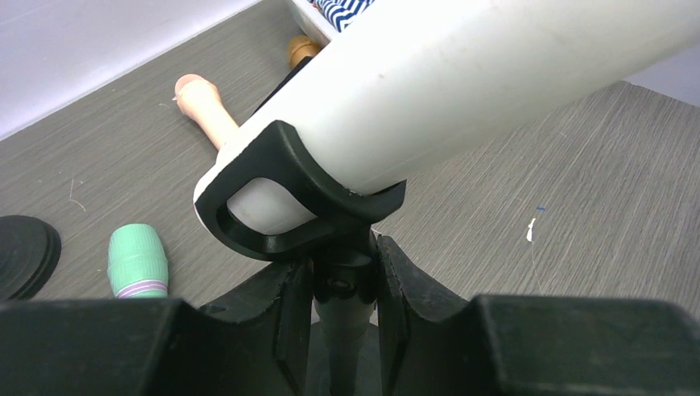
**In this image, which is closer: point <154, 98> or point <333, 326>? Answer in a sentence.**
The nearer one is point <333, 326>.

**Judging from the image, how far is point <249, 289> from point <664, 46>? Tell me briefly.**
Around 90 mm.

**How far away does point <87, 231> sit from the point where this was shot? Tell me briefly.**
Approximately 356 mm.

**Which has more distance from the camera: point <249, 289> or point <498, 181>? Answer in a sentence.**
Point <498, 181> is the more distant one.

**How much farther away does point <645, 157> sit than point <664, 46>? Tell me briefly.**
Close to 329 mm.

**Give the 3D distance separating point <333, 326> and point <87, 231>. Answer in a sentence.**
It's about 346 mm.

